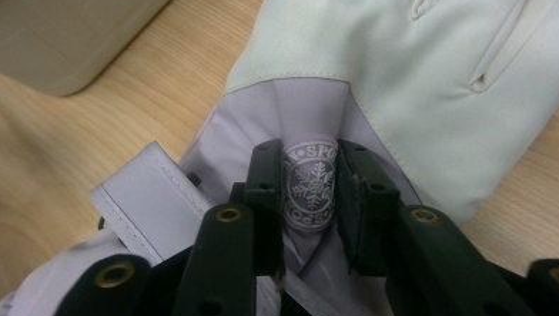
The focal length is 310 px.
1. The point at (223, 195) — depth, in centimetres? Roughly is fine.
Measured from the camera, the point at (223, 195) is 13 centimetres away.
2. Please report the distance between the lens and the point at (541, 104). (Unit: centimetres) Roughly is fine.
The point at (541, 104) lies at roughly 12 centimetres from the camera.
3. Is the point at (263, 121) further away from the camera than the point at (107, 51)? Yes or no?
no
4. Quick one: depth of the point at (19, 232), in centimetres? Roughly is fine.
The point at (19, 232) has a depth from the camera of 18 centimetres.
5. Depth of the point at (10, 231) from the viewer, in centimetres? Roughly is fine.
The camera is separated from the point at (10, 231) by 18 centimetres.
